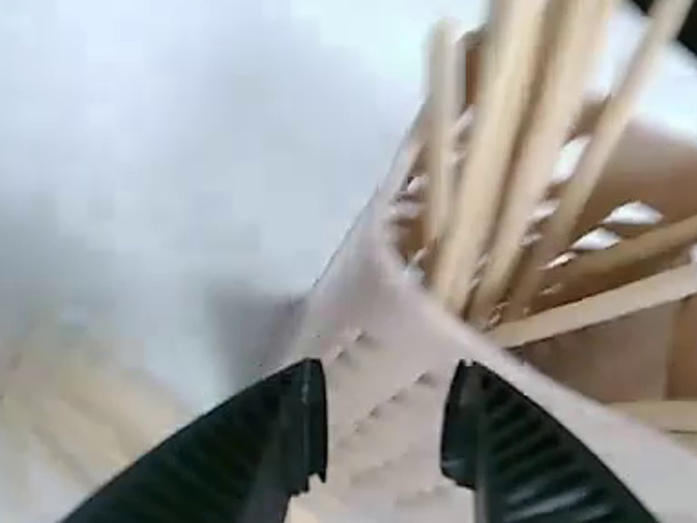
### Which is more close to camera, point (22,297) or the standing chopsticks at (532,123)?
standing chopsticks at (532,123)

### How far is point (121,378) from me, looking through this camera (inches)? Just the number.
10.9

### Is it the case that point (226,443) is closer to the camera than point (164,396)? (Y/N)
Y

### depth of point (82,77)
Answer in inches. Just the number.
12.8

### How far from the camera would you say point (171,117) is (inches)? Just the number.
12.9

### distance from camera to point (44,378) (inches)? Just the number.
10.6

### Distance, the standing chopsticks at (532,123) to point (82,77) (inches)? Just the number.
8.2

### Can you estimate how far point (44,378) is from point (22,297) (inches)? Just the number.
1.2

